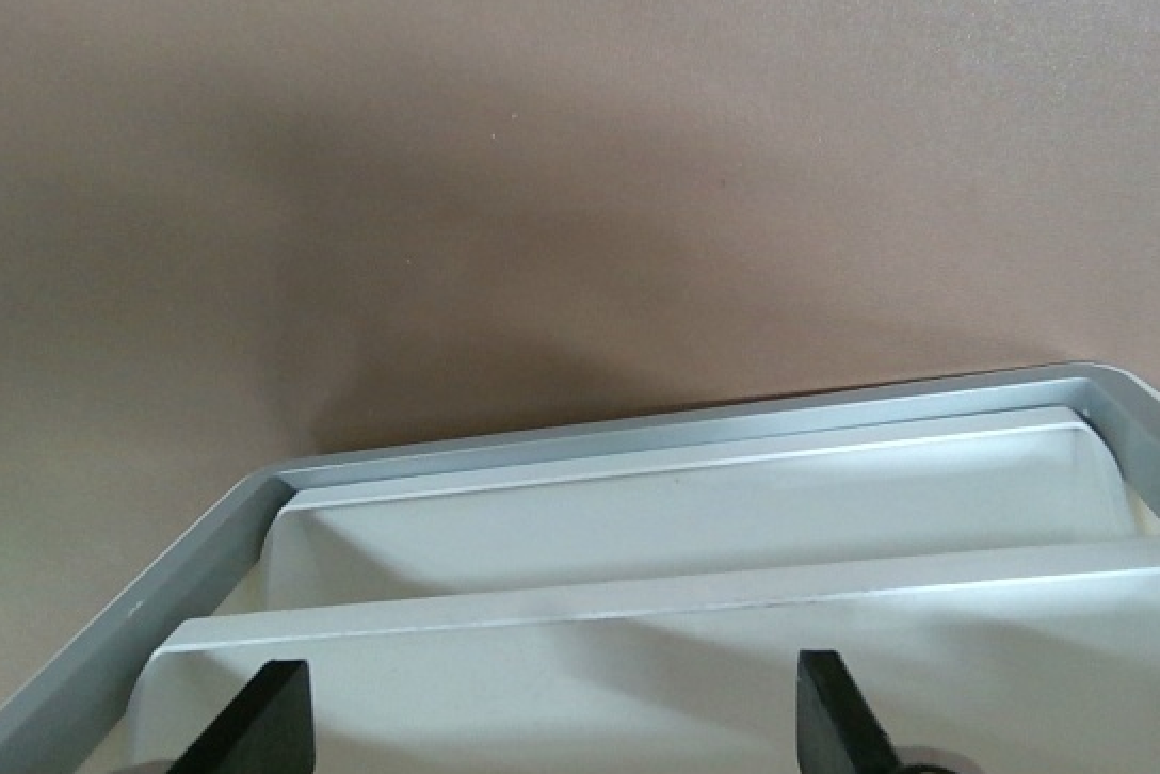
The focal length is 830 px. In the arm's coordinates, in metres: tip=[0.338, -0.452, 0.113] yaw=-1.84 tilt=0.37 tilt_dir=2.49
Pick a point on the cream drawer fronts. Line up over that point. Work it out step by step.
Cream drawer fronts: at (691, 621)
Going straight down, the gripper lands at: (625, 426)
Offset right in the image ≈ 0.026 m
Offset up in the image ≈ -0.006 m
Image right, in the arm's axes = (cos(yaw), sin(yaw)) = (cos(-1.84), sin(-1.84)) = (-0.266, -0.964)
Image up, in the arm's axes = (-sin(yaw), cos(yaw)) = (0.964, -0.266)
Move = offset right × image right + offset up × image up = 0.026 × (-0.266, -0.964) + (-0.006) × (0.964, -0.266) = (-0.013, -0.023) m
Goal = tip + move = (0.338, -0.452) + (-0.013, -0.023) = (0.325, -0.475) m
Length of the move = √((-0.013)² + (-0.023)²) = 0.026 m
Lined up to begin with (within 0.02 m)? 0.026 ≥ 0.02, so no
